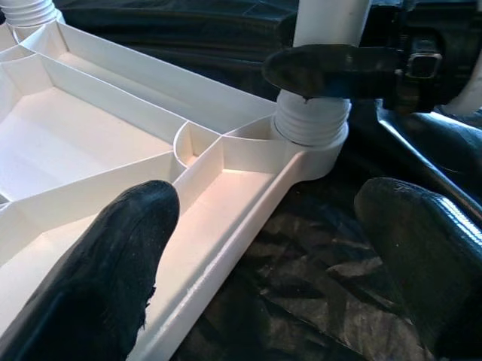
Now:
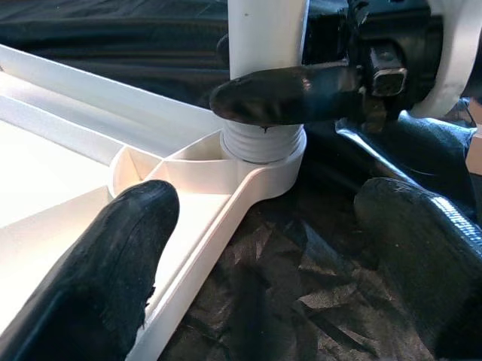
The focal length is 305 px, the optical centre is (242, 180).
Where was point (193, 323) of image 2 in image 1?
[239, 277]
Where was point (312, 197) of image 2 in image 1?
[347, 183]
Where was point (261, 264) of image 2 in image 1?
[299, 235]
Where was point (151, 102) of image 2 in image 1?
[204, 87]
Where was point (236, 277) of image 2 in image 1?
[276, 244]
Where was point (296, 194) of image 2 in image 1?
[332, 179]
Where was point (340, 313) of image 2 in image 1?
[369, 281]
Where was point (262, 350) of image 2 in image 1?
[298, 304]
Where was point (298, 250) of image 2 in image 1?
[333, 227]
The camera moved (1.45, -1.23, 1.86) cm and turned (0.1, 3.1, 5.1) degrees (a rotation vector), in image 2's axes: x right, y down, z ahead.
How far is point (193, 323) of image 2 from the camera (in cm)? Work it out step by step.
In image 1: (239, 277)
Lens distortion: small
With the camera's turn undone = (239, 277) rotated by (-0.1, -3.1, -5.1) degrees = (231, 278)
Parallax in y = 278 - 323 = -45 px
Pixels from centre = 278 - 180 = 98 px
Depth = (focal length · move down - pixels from centre · move ahead) / parallax = (305 · (-1.23) - 98 · 1.86) / (-45) = (-375.15 - 182.28) / (-45) = -557.43 / (-45) = 12.4 cm
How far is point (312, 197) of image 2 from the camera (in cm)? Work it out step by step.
In image 1: (347, 183)
Lens distortion: small
With the camera's turn undone = (347, 183) rotated by (-0.1, -3.1, -5.1) degrees = (329, 175)
Parallax in y = 175 - 197 = -22 px
Pixels from centre = 175 - 180 = -5 px
Depth = (focal length · move down - pixels from centre · move ahead) / parallax = (305 · (-1.23) - (-5) · 1.86) / (-22) = (-375.15 - (-9.3)) / (-22) = -365.85 / (-22) = 16.6 cm
